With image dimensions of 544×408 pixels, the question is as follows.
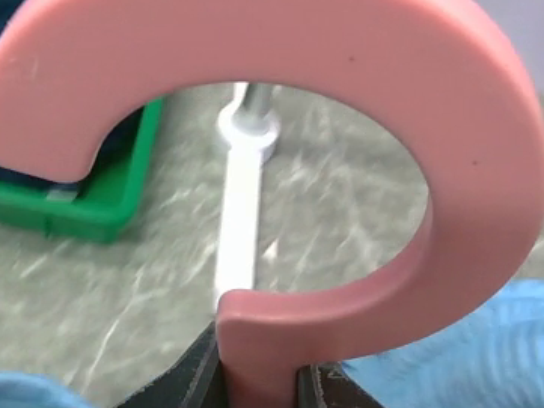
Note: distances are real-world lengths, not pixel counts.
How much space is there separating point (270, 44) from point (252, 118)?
1.498 feet

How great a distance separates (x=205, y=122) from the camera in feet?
1.866

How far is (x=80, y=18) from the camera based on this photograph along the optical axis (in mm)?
70

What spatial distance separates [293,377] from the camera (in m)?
0.103

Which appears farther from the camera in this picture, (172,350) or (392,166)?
(392,166)

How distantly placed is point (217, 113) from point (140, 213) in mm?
137

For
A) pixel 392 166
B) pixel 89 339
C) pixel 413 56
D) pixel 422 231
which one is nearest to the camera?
pixel 413 56

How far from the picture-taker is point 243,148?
0.532 m

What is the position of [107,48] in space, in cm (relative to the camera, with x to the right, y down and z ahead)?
(-2.0, -1.8, 7.3)

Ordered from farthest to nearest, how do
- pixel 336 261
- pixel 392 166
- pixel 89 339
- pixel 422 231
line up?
pixel 392 166 > pixel 336 261 > pixel 89 339 > pixel 422 231

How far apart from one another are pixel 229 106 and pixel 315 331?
0.454 metres

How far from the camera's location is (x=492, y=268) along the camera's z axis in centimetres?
9.2

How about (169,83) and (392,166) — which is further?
(392,166)

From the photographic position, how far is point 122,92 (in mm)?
77

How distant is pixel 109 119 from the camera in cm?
8.0

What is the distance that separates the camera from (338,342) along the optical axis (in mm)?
108

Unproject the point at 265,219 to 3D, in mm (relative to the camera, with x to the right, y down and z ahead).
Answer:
(-5, 14, 524)

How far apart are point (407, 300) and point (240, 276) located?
0.368 m

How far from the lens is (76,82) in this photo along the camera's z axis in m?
0.076

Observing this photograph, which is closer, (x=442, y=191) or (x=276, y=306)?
(x=442, y=191)

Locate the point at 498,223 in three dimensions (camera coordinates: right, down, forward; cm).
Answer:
(3.3, 0.3, 8.6)

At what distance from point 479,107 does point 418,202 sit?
52.1 cm

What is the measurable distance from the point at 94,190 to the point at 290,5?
44.0cm
